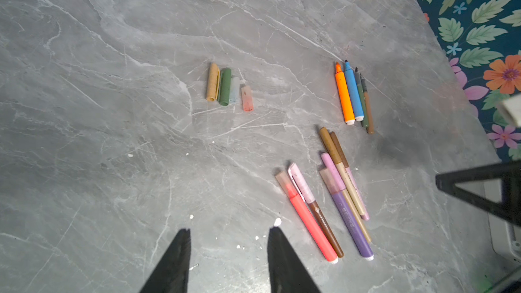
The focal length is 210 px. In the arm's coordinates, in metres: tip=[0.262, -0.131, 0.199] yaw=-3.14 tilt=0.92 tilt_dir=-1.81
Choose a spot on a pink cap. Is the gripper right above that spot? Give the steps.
Pink cap: at (295, 173)
Spot straight below the gripper: (181, 228)
Offset right in the image ~ 0.160 m
Offset up in the image ~ 0.067 m
Image right, in the arm's axes = (cos(yaw), sin(yaw)) = (cos(-3.14), sin(-3.14)) = (-1.000, -0.002)
Image up, in the arm's axes = (-sin(yaw), cos(yaw)) = (0.002, -1.000)
Move = offset right * image right + offset up * image up = 0.160 * (-1.000, -0.002) + 0.067 * (0.002, -1.000) = (-0.160, -0.067) m
New position = tip + move = (0.262, -0.131) + (-0.160, -0.067) = (0.102, -0.198) m
Length of the move = sqrt((-0.160)**2 + (-0.067)**2) = 0.173 m
Lined up (within 0.02 m)? 0.173 >= 0.02, so no
